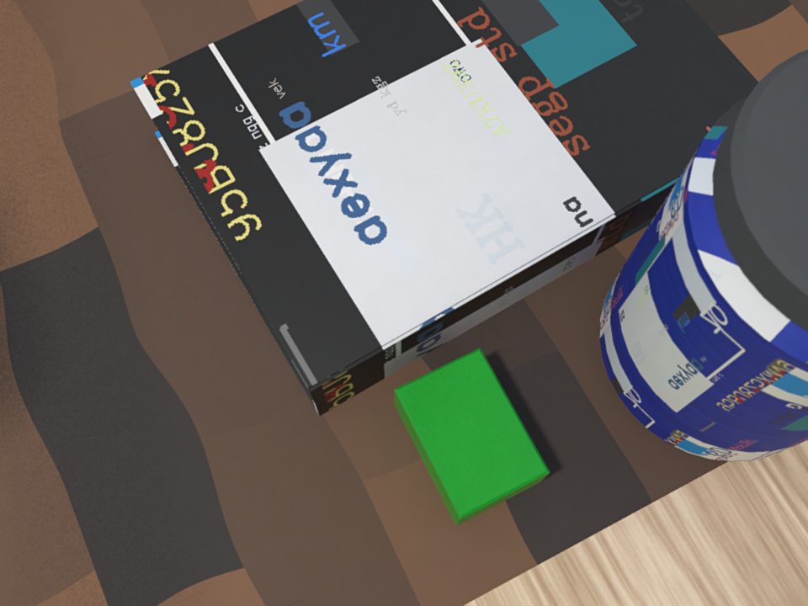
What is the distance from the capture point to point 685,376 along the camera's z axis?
22.4cm

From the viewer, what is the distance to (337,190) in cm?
26.9

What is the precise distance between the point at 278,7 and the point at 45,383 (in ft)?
0.554

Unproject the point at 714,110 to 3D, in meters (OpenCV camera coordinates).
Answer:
(0.104, -0.064, 0.281)

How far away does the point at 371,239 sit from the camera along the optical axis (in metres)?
0.263

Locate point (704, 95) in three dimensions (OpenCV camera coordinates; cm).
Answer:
(10.1, -7.0, 28.3)

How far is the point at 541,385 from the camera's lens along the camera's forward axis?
0.280 meters

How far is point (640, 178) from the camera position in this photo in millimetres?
272

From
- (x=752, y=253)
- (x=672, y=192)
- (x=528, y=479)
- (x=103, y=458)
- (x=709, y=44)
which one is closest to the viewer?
(x=752, y=253)

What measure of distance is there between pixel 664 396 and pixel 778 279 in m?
0.078

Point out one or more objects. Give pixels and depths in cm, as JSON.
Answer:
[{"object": "book", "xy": [431, 158], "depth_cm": 27.4}]

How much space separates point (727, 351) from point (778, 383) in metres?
0.013

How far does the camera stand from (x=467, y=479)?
248 millimetres

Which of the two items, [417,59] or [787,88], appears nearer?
[787,88]

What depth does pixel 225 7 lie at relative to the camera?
0.334 meters

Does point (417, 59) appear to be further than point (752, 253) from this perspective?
Yes

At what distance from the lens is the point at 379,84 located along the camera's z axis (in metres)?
0.284

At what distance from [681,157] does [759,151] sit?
0.100 metres
